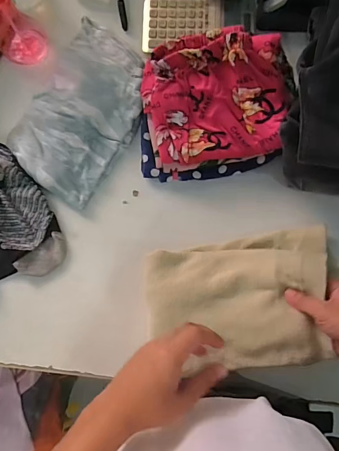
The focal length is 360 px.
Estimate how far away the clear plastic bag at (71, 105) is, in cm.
55.7
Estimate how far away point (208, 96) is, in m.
0.46
